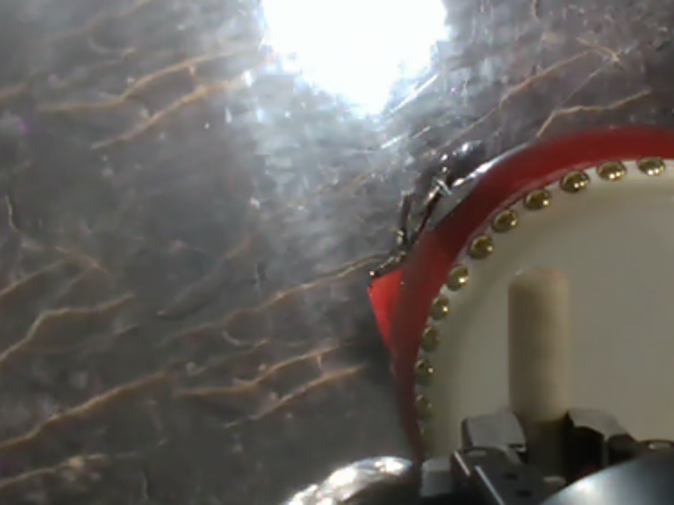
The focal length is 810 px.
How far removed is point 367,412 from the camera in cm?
39.9

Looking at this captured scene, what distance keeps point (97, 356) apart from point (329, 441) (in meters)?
0.119

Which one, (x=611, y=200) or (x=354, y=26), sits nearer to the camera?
(x=611, y=200)

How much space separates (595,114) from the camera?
36.5 centimetres

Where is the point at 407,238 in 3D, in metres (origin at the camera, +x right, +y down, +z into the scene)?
(0.033, -0.007, 0.380)

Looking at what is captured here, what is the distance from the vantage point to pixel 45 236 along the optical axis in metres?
0.392

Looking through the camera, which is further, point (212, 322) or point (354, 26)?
point (212, 322)

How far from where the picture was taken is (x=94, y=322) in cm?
39.8

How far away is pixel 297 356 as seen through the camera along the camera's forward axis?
15.57 inches

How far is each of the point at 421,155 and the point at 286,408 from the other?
14.0 cm

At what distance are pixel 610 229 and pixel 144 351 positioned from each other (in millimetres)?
233

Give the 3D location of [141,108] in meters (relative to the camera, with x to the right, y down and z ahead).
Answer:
(-0.089, -0.065, 0.378)

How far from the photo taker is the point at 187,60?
14.67 inches

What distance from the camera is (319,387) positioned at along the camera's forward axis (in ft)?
1.305

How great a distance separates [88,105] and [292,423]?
177 millimetres

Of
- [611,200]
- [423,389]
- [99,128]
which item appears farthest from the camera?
[99,128]

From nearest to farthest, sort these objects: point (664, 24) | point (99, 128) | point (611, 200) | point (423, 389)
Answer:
point (611, 200), point (423, 389), point (664, 24), point (99, 128)

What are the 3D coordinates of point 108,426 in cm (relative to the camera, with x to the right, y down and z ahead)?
(-11.1, 8.5, 40.8)

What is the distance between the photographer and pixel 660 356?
0.881ft

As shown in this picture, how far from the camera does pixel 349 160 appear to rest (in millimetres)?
376

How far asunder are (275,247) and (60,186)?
0.102 metres

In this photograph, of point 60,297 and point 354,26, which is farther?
point 60,297

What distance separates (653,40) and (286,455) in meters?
0.262
